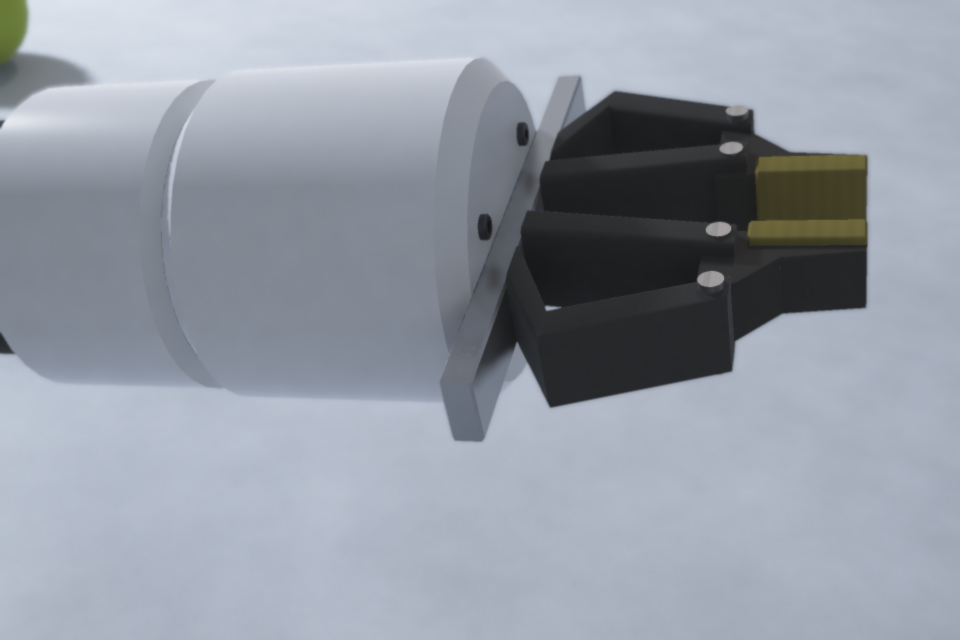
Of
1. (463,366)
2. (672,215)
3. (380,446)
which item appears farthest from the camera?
(380,446)

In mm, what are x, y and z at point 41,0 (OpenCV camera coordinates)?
(-300, -218, 851)

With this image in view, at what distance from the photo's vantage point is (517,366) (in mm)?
259

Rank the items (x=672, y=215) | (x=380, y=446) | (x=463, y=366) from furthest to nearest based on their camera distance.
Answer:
(x=380, y=446) > (x=672, y=215) > (x=463, y=366)

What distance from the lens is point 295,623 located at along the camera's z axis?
0.388m

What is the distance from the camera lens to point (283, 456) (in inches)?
17.89

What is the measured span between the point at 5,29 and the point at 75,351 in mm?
529

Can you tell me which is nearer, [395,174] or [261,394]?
[395,174]

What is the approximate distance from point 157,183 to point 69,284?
2.7 centimetres

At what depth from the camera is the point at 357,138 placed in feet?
0.751

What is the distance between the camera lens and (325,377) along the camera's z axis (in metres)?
0.244

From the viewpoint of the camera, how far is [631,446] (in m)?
0.463

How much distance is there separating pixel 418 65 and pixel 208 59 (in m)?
0.559

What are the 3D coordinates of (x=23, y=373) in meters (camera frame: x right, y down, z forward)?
(-0.181, 0.021, 0.494)

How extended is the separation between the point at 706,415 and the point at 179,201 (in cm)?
28.9

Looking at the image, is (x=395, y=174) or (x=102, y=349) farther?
(x=102, y=349)

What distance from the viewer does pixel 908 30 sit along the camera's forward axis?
2.738 ft

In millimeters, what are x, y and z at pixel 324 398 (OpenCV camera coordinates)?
(-32, 16, 258)

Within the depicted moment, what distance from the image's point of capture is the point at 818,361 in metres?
0.511

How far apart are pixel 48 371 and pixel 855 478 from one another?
0.972 ft

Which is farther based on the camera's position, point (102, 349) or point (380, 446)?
point (380, 446)

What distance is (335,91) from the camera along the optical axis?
0.239 meters
